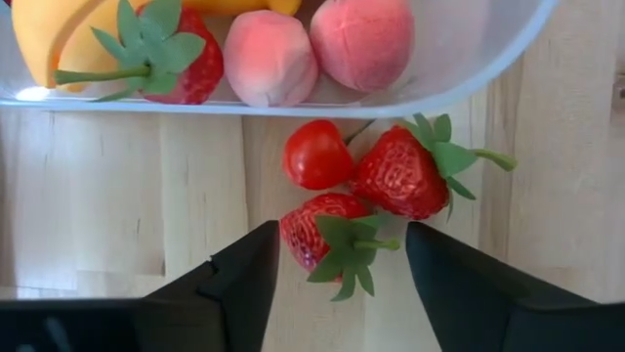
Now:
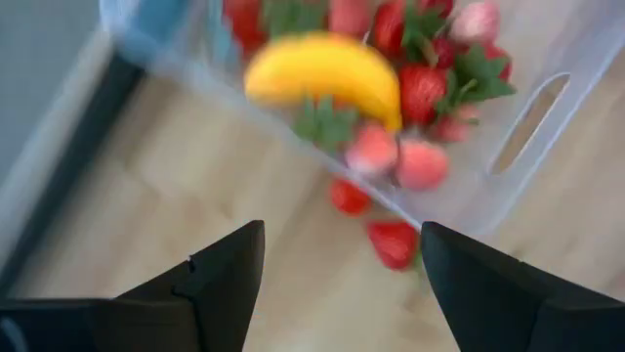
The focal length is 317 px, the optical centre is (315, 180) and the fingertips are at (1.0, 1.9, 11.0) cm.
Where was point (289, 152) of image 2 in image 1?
[179, 118]
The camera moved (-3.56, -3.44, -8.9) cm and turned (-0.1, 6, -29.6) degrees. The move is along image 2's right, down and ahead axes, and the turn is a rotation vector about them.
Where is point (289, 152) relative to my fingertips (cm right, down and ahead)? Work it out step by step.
Same point in image 1: (179, 118)
Lens distortion: small
Without the rotation = (179, 118) rotated by (0.1, -6, 29.6) degrees = (191, 44)
Parallax in y = 44 - 152 = -108 px
Pixels from centre = 44 - 180 = -136 px
Depth = (focal length × move down - pixels from centre × move ahead) / parallax = (317 × (-3.44) - (-136) × (-8.9)) / (-108) = (-1090.48 - 1210.4) / (-108) = -2300.88 / (-108) = 21.3 cm
Right of the camera = (x - centre x) × depth / focal length = (289 - 315) × 21.3 / 317 = -1.7 cm
Down from the camera = (y - centre y) × depth / focal length = (152 - 180) × 21.3 / 317 = -1.9 cm
From the fingertips = (right, down, depth) - fingertips = (-1.7, -1.9, 21.3) - (1.0, 1.9, 11.0) = (-2.7, -3.8, 10.3) cm
Between the fingers? no
